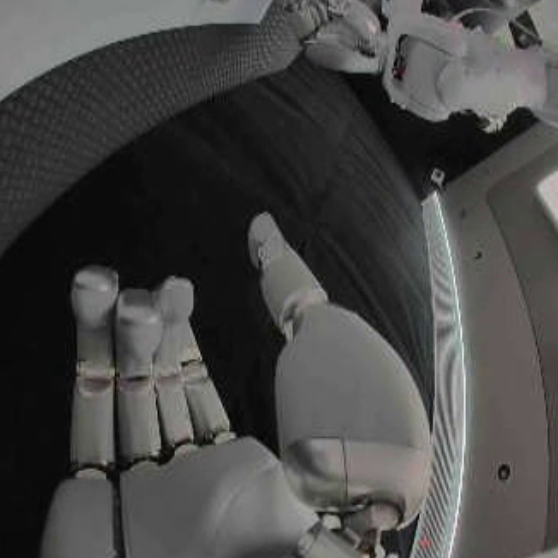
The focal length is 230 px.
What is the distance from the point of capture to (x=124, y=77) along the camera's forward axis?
0.504ft

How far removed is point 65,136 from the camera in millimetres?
127

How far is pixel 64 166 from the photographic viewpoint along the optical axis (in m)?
0.14

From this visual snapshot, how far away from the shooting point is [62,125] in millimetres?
118

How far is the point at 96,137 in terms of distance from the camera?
17.0 cm

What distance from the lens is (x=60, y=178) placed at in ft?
0.49

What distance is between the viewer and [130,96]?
0.18 meters

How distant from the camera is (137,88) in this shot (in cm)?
18.2

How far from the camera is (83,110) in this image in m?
0.13
